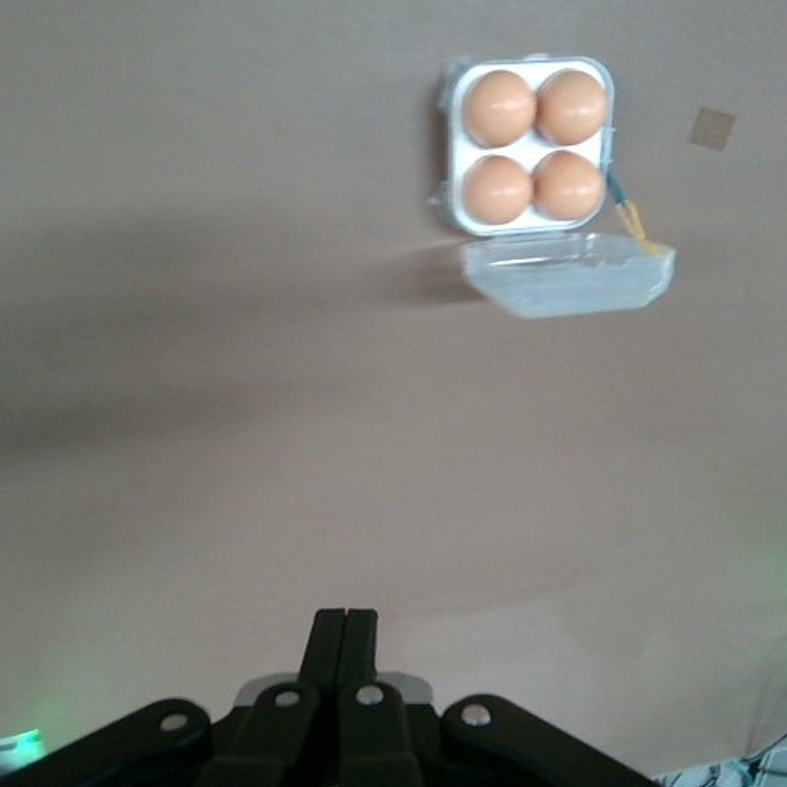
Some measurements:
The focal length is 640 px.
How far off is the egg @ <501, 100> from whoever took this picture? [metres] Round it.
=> 0.36 metres
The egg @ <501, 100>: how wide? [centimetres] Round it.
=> 4 centimetres
